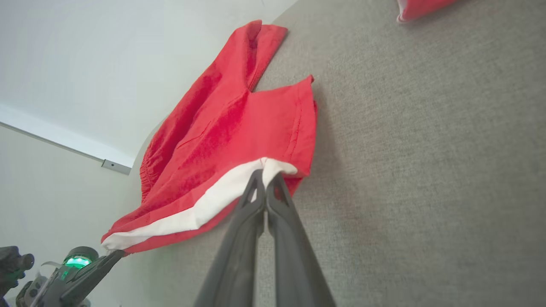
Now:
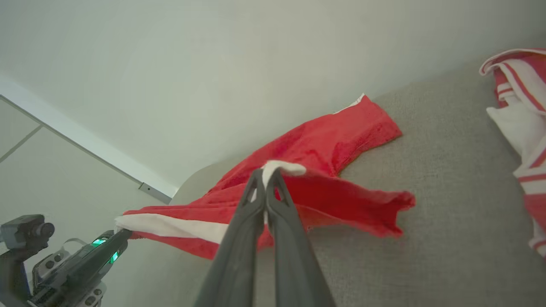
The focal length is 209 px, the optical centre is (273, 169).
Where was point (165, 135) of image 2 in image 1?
[115, 101]
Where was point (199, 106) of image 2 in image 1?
[144, 59]
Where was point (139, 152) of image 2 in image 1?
[92, 128]
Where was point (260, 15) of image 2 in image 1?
out of view
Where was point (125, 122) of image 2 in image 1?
[67, 94]
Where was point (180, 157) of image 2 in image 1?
[136, 125]
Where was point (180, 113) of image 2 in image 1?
[125, 71]
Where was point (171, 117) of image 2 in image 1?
[116, 78]
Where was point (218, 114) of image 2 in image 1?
[165, 66]
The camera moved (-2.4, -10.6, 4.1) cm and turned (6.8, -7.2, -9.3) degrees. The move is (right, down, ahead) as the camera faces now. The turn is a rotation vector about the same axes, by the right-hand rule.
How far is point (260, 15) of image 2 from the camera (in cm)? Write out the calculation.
In image 1: out of view, so can't triangulate
Depth ~ 41.6 cm
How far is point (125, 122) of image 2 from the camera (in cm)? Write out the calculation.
In image 1: (67, 94)
Lens distortion: too large to triangulate
Depth ~ 83.0 cm
